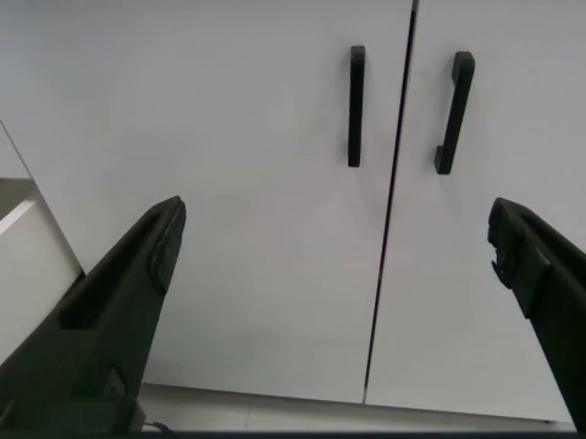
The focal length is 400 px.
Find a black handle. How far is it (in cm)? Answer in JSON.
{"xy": [464, 65], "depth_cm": 32.5}
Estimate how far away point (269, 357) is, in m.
0.655
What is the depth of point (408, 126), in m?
0.383
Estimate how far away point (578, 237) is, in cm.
45.4
